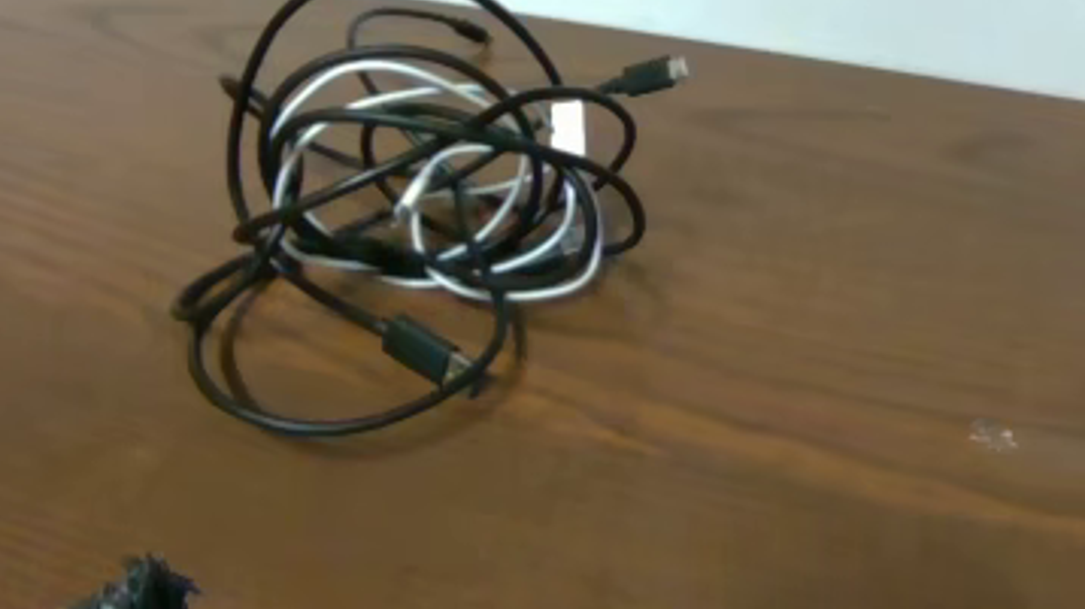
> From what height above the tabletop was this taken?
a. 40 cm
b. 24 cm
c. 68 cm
b
